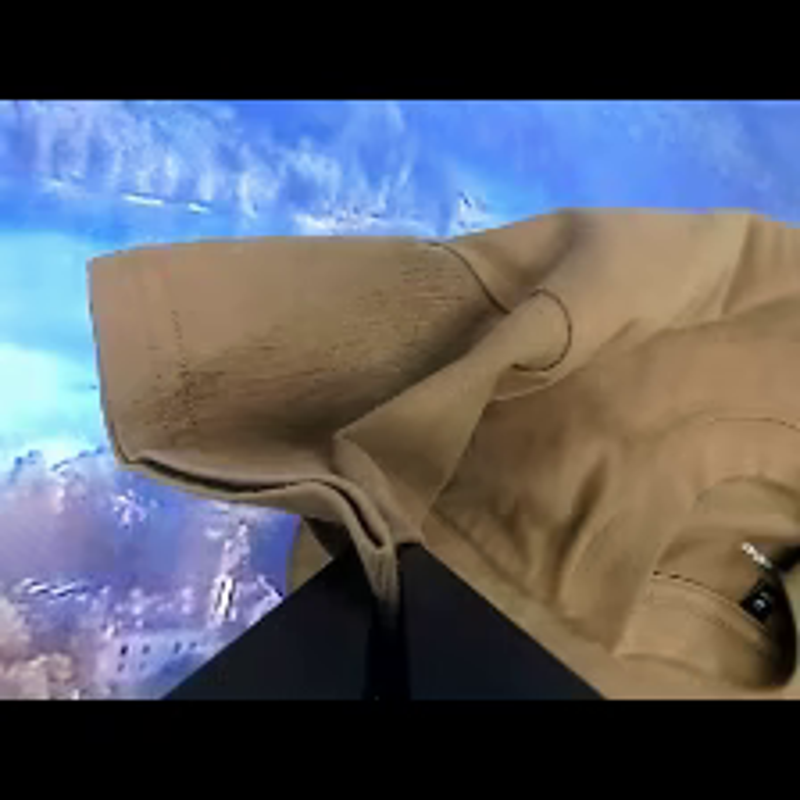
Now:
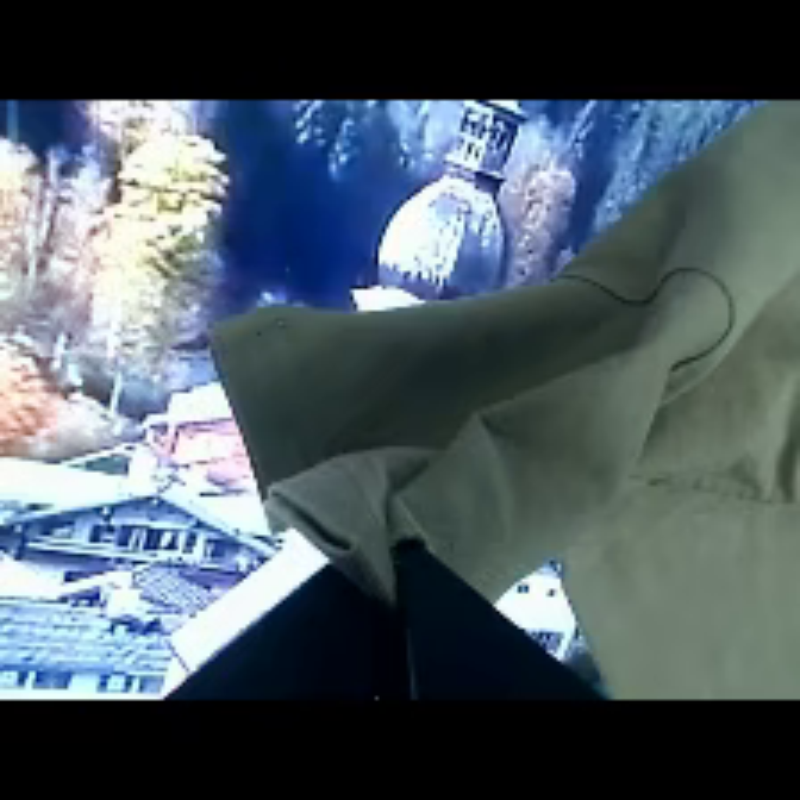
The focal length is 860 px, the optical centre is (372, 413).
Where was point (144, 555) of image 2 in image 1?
out of view
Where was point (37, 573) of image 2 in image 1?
out of view
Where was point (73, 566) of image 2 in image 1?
out of view
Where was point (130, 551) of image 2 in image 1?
out of view
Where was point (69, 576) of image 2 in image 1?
out of view
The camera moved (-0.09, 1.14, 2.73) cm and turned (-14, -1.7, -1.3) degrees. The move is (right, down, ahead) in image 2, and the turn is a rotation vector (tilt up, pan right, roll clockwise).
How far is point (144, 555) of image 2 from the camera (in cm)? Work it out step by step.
In image 1: out of view, so can't triangulate
Estimated depth ≈ 26.5 cm
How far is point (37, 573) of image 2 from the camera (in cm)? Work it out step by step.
In image 1: out of view, so can't triangulate
Estimated depth ≈ 25.6 cm
